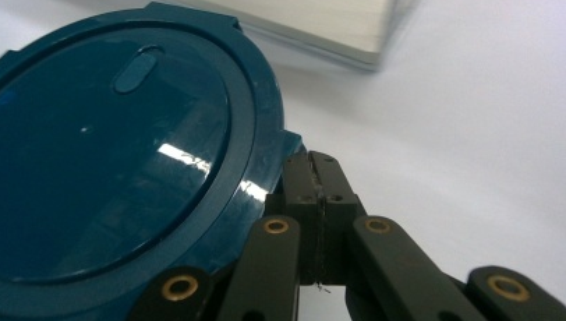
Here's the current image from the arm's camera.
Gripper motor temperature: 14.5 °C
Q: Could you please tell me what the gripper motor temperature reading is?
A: The gripper motor temperature reads 14.5 °C.
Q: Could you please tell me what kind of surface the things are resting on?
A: A plain white surface
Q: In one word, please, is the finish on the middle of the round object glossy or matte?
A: Glossy
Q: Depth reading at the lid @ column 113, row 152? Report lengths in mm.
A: 116 mm
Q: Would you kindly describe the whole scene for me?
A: A dark gripper with brass-coloured rings at its joints reaches in from the bottom of the view. To its left is a shiny, dark blue round lid with small tabs on its rim, and part of a pale, flat object shows at the top. Everything is set against a plain white surface.
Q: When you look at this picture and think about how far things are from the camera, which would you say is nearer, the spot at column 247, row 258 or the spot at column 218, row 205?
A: the spot at column 247, row 258
